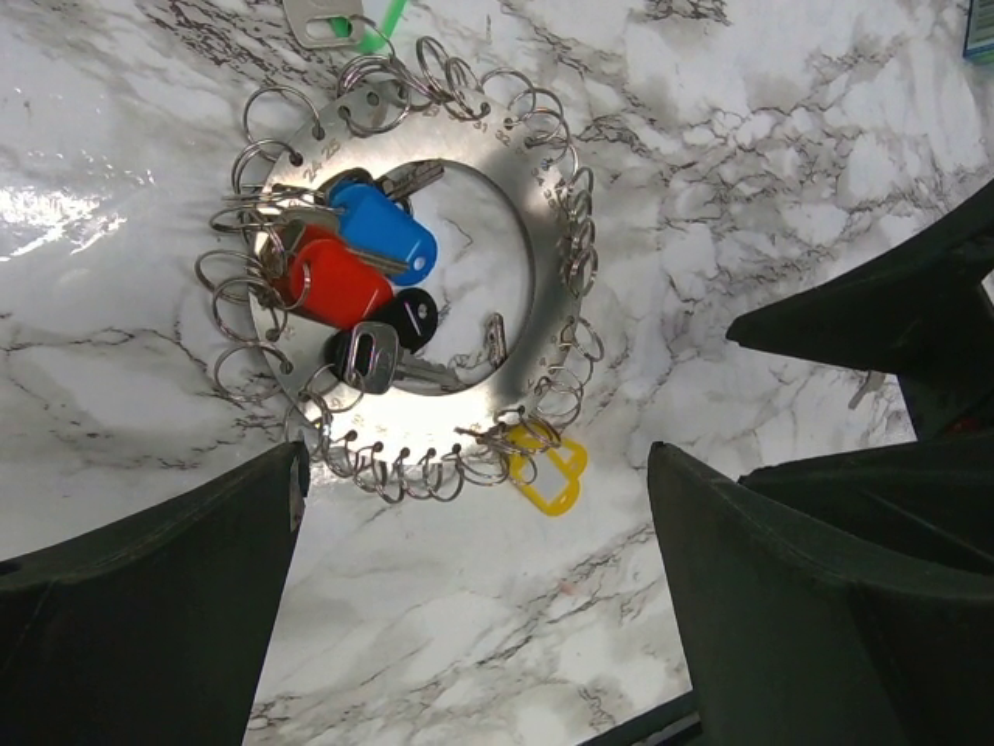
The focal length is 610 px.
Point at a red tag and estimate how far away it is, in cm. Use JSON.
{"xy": [334, 286], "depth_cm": 19.2}
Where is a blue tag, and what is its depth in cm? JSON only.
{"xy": [385, 233], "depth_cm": 20.4}
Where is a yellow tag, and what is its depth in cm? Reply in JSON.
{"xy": [547, 474], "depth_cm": 27.3}
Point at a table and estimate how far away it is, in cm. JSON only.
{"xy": [746, 187], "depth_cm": 33.3}
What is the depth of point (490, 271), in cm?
24.5
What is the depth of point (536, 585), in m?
0.284
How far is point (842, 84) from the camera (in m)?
0.375
